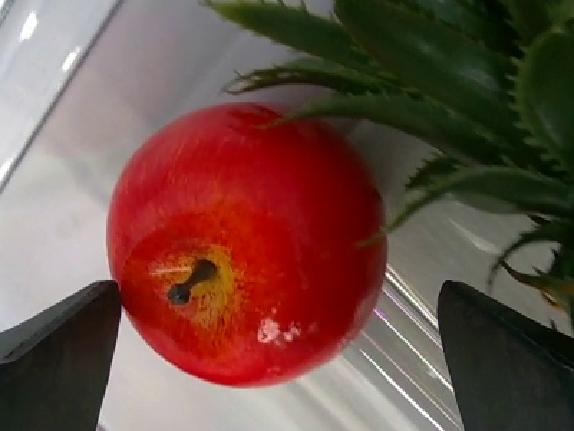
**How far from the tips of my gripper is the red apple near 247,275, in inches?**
0.8

